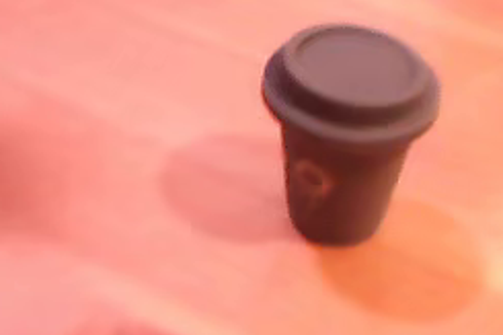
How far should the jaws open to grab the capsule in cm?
3.3

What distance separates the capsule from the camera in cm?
18.0

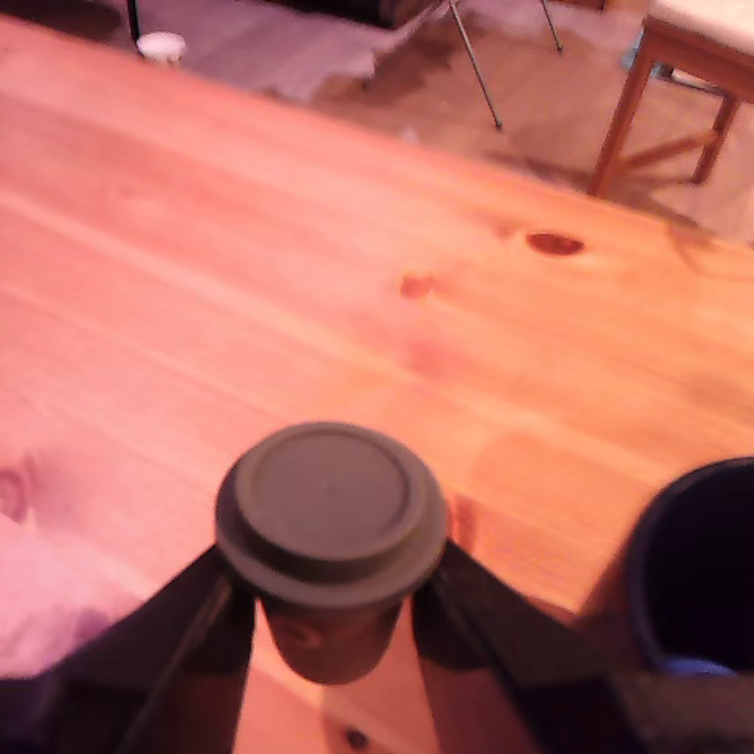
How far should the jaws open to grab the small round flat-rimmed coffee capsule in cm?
3.6

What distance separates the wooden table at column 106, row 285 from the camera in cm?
34.5

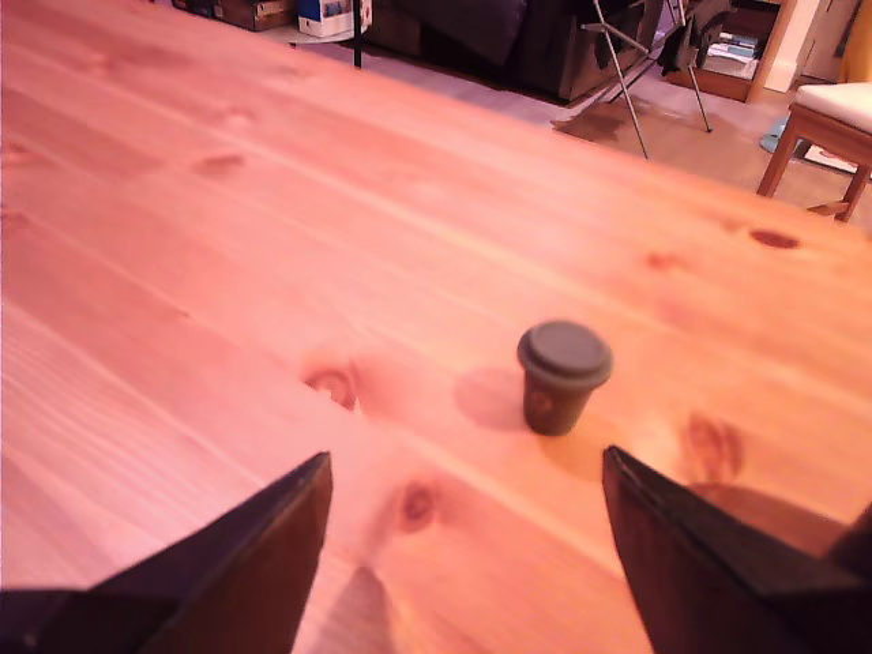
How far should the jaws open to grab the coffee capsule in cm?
3.2

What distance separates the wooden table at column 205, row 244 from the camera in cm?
34.5

